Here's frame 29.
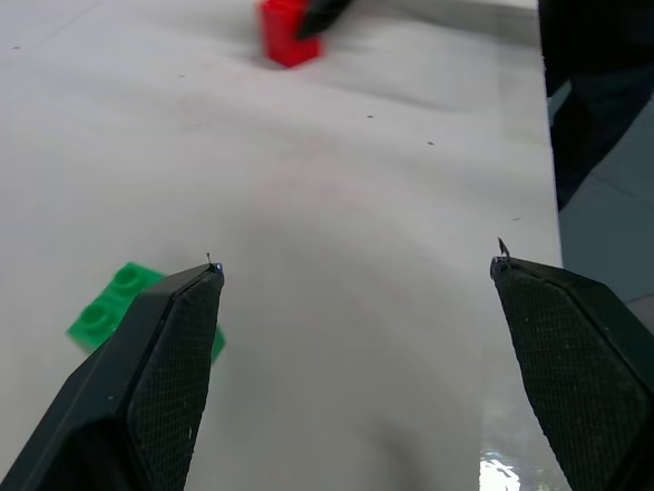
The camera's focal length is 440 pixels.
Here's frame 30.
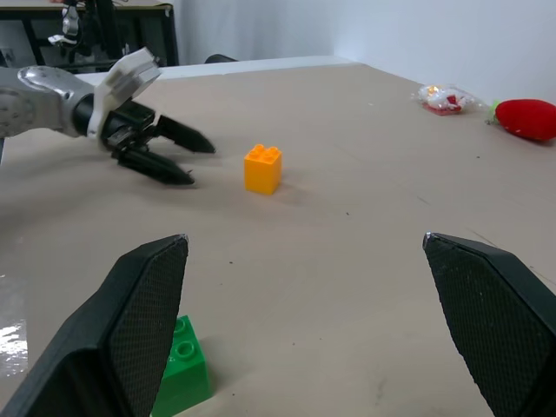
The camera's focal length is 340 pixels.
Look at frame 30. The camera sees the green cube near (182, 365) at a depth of 0.164 m.
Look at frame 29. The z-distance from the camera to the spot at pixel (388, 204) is 0.225 m.
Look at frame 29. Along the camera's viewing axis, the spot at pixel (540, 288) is 0.083 m out.
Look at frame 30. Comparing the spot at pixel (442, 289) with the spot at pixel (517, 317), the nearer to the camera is the spot at pixel (517, 317).
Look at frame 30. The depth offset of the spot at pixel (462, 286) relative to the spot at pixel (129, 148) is -0.257 m.
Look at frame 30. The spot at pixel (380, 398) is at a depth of 0.181 m.
